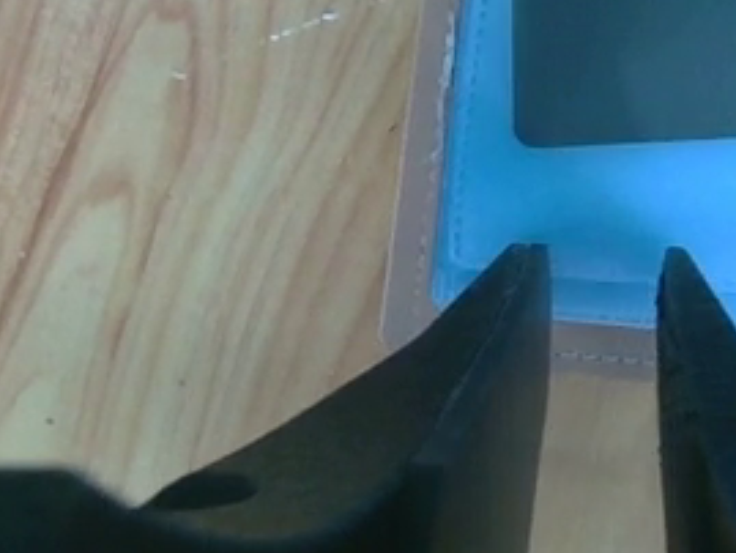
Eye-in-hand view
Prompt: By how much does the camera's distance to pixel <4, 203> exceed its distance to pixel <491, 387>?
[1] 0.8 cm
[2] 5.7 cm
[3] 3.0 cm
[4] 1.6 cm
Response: [2] 5.7 cm

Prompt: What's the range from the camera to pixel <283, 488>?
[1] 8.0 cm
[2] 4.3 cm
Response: [1] 8.0 cm

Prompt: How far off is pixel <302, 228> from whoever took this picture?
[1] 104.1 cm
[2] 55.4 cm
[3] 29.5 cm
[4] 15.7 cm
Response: [4] 15.7 cm

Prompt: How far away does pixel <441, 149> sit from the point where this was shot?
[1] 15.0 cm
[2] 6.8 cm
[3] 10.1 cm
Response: [1] 15.0 cm

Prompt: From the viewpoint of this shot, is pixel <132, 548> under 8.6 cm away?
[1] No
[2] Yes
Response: [2] Yes

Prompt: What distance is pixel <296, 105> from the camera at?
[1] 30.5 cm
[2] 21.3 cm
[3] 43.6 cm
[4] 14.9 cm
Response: [4] 14.9 cm

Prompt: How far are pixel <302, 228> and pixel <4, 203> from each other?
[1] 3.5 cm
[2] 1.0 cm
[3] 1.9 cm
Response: [1] 3.5 cm

